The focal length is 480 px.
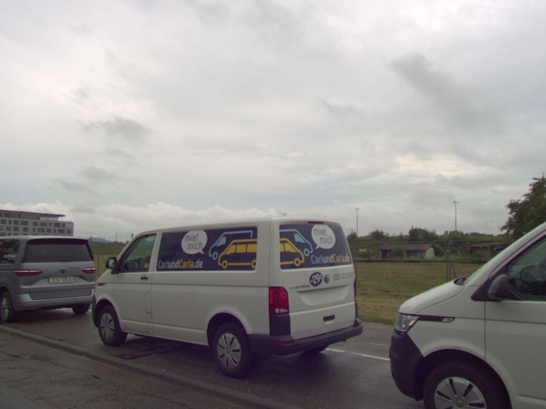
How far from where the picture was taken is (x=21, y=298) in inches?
398

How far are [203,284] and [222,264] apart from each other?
0.42m

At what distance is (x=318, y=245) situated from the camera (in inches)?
239

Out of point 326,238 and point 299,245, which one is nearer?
point 299,245

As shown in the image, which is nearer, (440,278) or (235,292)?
(440,278)

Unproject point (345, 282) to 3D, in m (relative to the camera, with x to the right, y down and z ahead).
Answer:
(0.97, 1.02, 6.43)

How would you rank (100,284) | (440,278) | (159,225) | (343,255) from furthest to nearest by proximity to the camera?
(100,284), (159,225), (343,255), (440,278)

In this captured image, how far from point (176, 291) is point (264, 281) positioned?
1.63 meters

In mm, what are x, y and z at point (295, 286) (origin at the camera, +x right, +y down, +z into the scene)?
(260, 938, 5603)

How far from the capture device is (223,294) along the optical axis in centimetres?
597

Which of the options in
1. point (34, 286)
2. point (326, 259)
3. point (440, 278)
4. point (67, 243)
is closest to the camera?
point (440, 278)

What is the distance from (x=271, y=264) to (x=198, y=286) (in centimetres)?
126

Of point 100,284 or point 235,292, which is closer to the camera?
point 235,292

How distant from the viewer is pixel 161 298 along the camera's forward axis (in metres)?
6.79

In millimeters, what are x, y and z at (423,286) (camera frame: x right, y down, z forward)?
(1575, 835, 5004)

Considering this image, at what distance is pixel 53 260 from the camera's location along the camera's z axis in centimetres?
1076

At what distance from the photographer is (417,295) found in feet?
14.4

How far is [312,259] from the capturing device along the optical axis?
19.5 ft

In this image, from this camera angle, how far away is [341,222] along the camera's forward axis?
6739mm

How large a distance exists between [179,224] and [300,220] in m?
1.93

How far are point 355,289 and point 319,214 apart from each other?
1.17 m

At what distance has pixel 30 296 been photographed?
1024cm

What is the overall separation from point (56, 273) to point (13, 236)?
1219 mm
